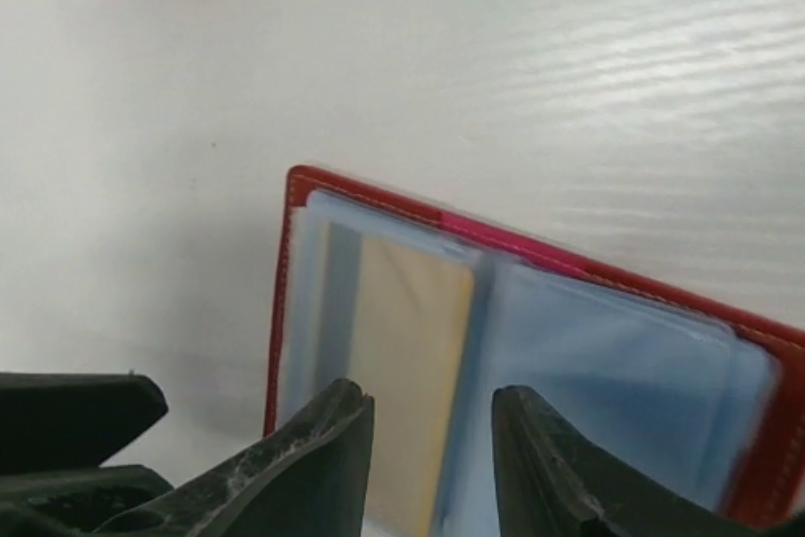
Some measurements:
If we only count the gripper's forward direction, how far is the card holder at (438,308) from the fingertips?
1.5in

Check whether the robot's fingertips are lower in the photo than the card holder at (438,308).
yes

